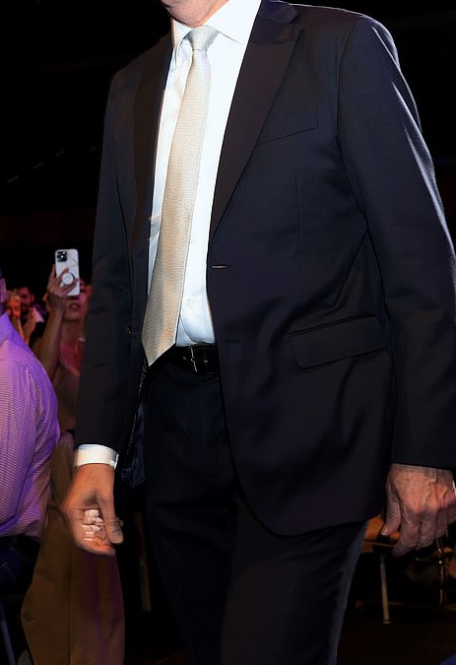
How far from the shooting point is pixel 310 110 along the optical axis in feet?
4.77

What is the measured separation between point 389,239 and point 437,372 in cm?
19

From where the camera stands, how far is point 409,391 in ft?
4.60

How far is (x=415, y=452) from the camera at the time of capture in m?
1.37

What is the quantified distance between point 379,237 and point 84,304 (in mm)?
4089

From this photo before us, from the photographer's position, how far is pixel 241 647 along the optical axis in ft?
4.51

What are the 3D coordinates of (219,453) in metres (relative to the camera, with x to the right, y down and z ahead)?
(-0.01, 0.17, 1.46)

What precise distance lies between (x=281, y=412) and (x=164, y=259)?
0.29 m

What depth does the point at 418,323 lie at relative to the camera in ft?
4.61

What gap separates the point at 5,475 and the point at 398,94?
1973 millimetres

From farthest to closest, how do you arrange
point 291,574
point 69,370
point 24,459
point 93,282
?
point 69,370, point 24,459, point 93,282, point 291,574

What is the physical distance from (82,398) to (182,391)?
0.68 feet

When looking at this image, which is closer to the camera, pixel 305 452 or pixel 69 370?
pixel 305 452

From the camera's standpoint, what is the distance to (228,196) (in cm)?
144

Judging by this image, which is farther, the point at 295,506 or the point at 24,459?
the point at 24,459

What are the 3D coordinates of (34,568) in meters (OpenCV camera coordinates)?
(-0.54, 0.67, 2.92)

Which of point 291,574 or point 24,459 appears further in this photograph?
point 24,459

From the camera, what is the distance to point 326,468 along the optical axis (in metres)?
1.41

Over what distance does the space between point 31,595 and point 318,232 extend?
184cm

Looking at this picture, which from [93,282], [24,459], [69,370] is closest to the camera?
[93,282]

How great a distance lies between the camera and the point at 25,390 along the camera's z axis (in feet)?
10.5

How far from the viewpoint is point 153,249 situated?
5.19 feet

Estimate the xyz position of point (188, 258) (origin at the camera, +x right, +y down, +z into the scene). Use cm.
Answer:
(-6, -11, 150)
